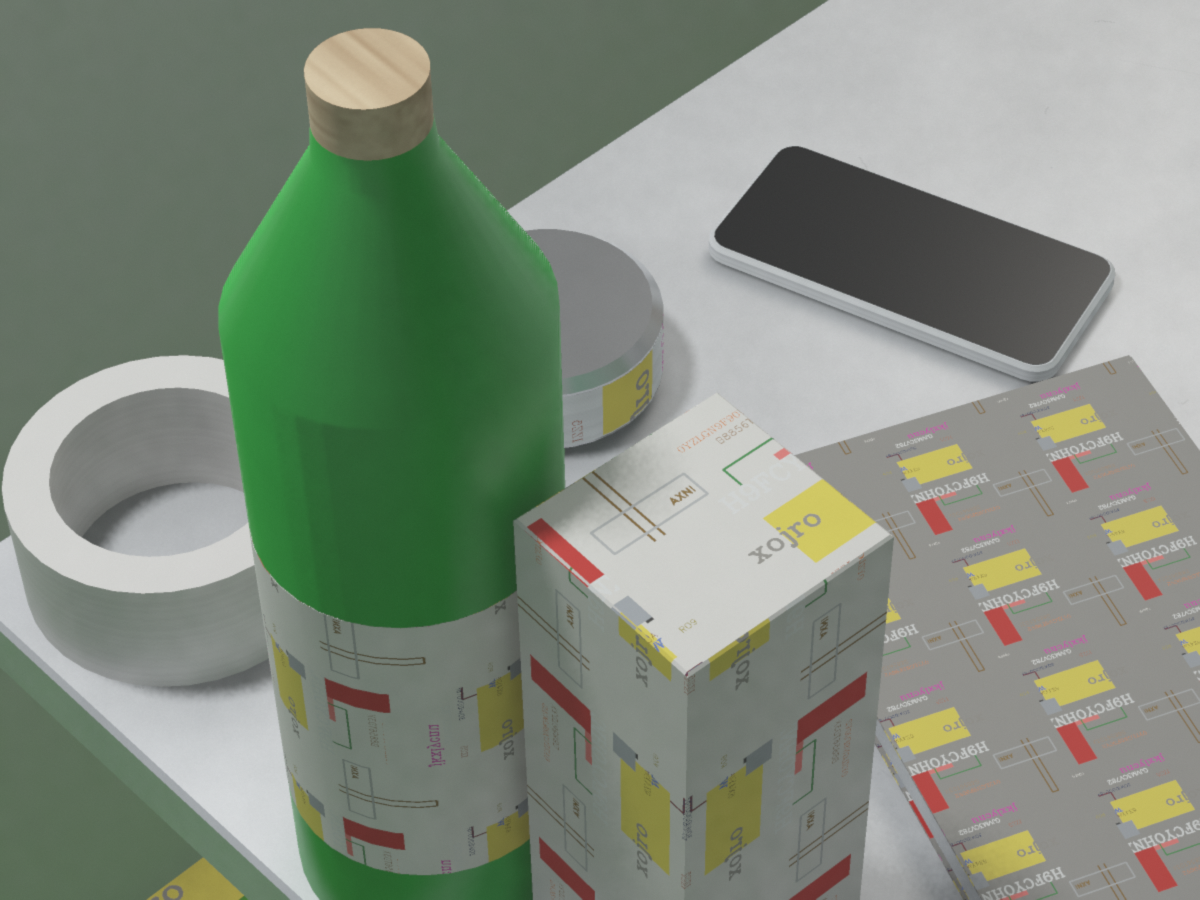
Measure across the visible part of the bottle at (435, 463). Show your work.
Physical size: about 8.6 cm
Edges: (240, 470), (564, 460)
Size in the image = sqrt((564 - 240)^2 + (470 - 460)^2) = 324 px
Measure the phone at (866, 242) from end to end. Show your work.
Physical size: about 14.3 cm
Edges: (741, 194), (1086, 327)
Size in the image = sqrt((1086 - 741)^2 + (327 - 194)^2) = 370 px
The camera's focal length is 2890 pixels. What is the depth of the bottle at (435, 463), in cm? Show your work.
Depth = focal length * physical size / size in the image = 2890 * 8.6 / 324 = 76.7 cm
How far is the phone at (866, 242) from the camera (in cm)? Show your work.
Depth = focal length * physical size / size in the image = 2890 * 14.3 / 370 = 111.7 cm
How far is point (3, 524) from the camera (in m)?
1.532
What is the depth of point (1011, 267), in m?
1.076
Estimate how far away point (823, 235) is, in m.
1.089
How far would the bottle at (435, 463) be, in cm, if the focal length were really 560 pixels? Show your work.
Depth = focal length * physical size / size in the image = 560 * 8.6 / 324 = 14.9 cm
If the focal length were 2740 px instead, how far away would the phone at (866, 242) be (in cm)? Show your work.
Depth = focal length * physical size / size in the image = 2740 * 14.3 / 370 = 105.9 cm
